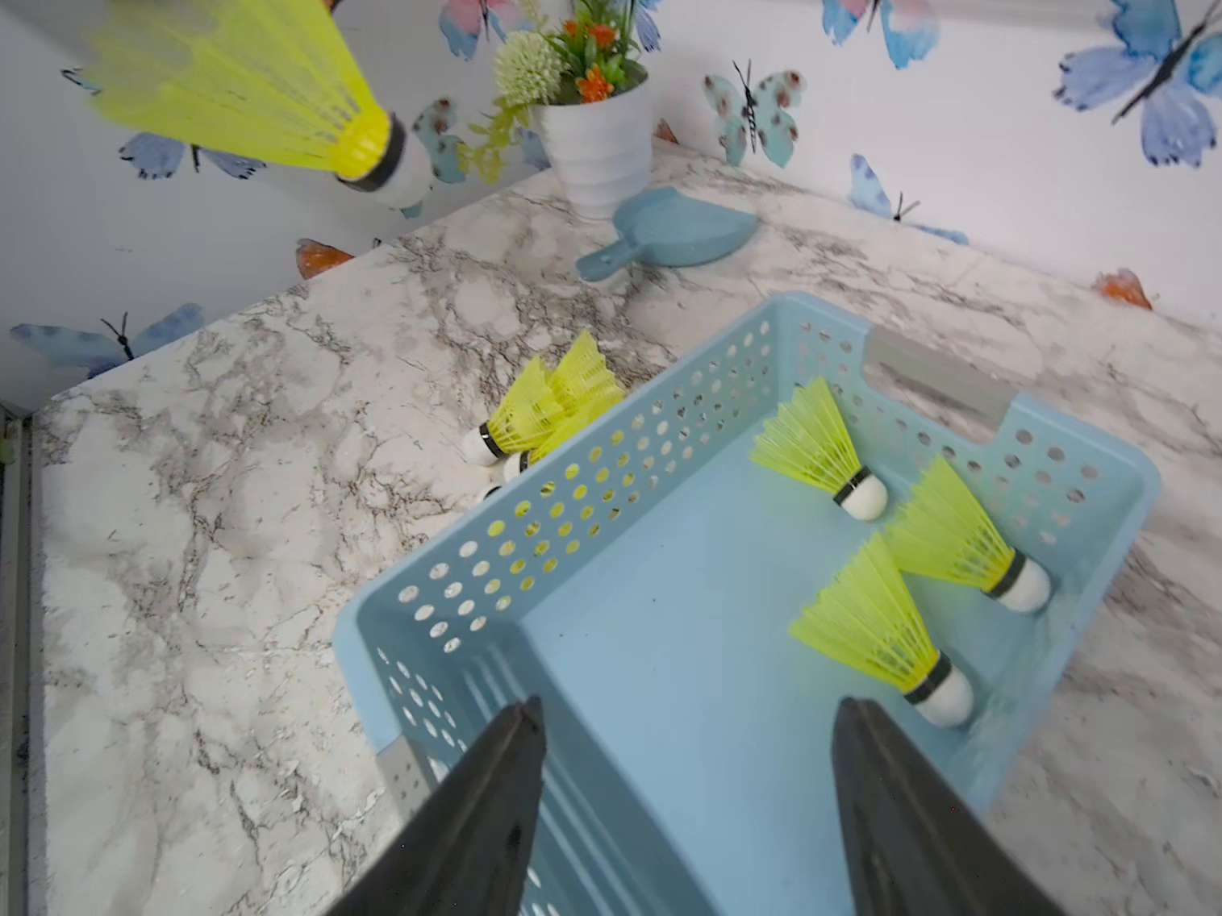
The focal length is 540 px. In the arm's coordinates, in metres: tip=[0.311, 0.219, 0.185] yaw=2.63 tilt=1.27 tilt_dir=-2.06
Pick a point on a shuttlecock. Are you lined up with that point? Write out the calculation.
Shuttlecock: pixel (861, 622)
Going straight down, the gripper lands at: (707, 901)
Gap right in the image ≈ 0.072 m
Gap up in the image ≈ 0.084 m
Image right, in the arm's axes = (cos(yaw), sin(yaw)) = (cos(2.63), sin(2.63)) = (-0.872, 0.490)
Image up, in the arm's axes = (-sin(yaw), cos(yaw)) = (-0.490, -0.872)
Move = gap right × image right + gap up × image up = 0.072 × (-0.872, 0.490) + 0.084 × (-0.490, -0.872) = (-0.104, -0.038) m
New position = tip + move = (0.311, 0.219) + (-0.104, -0.038) = (0.207, 0.181) m
Distance to move = √((-0.104)² + (-0.038)²) = 0.111 m
Lined up (within 0.02 m)? 0.111 ≥ 0.02, so no
